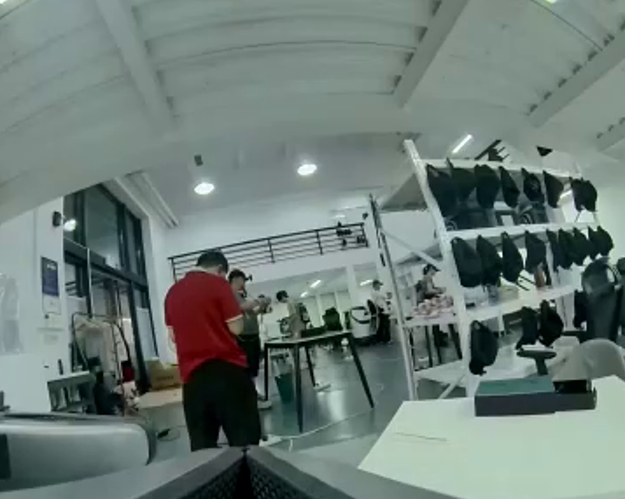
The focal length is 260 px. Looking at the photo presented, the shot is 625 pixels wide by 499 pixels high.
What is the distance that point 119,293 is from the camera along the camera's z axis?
451.0cm

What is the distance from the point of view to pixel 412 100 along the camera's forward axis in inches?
91.23

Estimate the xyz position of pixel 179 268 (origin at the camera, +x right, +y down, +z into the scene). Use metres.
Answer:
(-3.263, 0.369, 6.077)

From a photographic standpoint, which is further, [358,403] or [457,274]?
[358,403]

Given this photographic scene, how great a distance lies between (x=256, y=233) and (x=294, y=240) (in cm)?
94.7

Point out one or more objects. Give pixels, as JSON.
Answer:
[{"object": "case", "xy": [533, 396]}]

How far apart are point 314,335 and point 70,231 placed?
432.7 cm

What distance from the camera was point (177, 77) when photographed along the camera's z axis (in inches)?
67.44

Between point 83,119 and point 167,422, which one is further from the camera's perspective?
point 167,422

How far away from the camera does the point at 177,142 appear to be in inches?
74.98

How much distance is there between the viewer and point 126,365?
3194 mm

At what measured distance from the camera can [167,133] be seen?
1.872 meters

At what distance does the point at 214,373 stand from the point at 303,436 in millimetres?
1019

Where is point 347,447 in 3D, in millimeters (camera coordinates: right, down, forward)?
(297, 1268, 1468)

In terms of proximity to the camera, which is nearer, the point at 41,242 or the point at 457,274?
the point at 457,274

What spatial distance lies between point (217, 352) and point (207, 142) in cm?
163.3

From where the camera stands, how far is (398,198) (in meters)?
1.990

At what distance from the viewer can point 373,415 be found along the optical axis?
6.535ft
